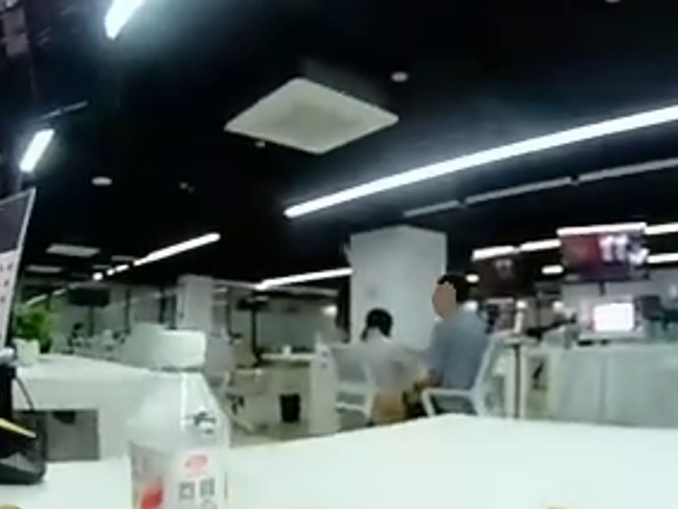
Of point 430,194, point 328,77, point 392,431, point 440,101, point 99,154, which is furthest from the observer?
point 430,194

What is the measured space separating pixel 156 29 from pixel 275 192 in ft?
8.517

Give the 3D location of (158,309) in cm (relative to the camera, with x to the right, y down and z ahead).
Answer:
(-191.5, 57.7, 514.4)

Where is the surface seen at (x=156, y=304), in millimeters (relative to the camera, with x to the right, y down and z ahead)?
(-1944, 526, 5151)

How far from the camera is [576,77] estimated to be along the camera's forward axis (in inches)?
131.52

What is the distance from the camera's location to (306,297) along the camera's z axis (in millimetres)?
5444

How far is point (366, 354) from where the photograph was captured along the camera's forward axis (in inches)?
140.12

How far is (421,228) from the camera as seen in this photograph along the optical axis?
18.077 feet

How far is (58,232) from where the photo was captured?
521.7 cm

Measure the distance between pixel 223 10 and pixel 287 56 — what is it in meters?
0.597

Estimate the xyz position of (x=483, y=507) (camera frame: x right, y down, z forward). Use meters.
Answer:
(0.158, 0.258, 0.466)

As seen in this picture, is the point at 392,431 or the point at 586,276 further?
the point at 586,276

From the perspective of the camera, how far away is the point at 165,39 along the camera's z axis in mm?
2887

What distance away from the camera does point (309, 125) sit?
368.3 cm

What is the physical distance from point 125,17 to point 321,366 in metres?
2.994

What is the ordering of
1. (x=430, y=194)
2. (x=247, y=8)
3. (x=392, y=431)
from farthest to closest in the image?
(x=430, y=194), (x=247, y=8), (x=392, y=431)

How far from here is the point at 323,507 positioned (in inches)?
18.69

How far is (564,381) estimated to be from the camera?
4.821 feet

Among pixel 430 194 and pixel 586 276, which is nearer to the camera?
pixel 586 276

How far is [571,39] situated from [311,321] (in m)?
3.775

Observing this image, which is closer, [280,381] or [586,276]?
[586,276]

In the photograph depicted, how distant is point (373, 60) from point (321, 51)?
370 millimetres

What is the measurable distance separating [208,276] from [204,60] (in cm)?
270.3
